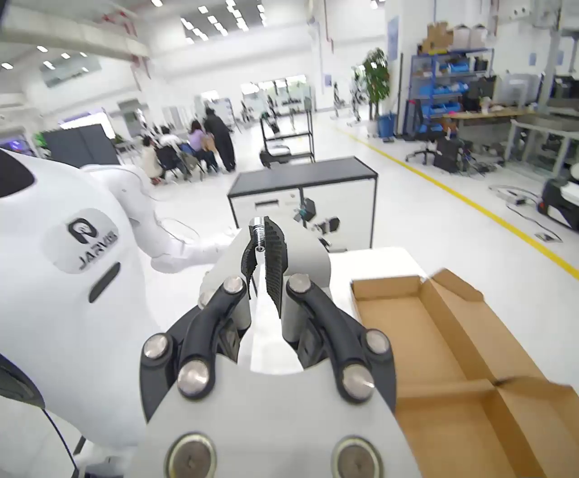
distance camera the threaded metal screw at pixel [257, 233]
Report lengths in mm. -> I'd say 127 millimetres.
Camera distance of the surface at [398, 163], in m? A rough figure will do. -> Depth: 3.63 metres.
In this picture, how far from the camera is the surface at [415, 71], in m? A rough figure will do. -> 4.15 metres from the camera.
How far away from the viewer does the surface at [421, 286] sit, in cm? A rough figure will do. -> The depth is 65 centimetres.
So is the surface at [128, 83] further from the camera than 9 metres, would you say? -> no
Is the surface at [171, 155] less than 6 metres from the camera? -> yes
